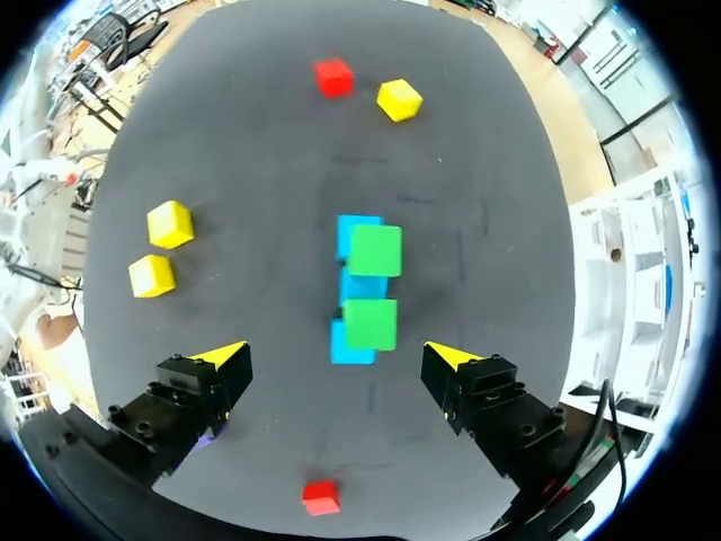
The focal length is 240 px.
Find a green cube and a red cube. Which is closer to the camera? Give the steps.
Green cube: at (368, 318), depth ≈ 13.5 cm
Red cube: at (334, 76), depth ≈ 18.4 cm
Comparison: 13.5 < 18.4
Closer to the camera: green cube
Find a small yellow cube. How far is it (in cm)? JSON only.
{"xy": [151, 273], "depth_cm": 15.3}
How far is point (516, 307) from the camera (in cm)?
20.3
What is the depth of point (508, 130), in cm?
22.8
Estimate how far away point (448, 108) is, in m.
0.222
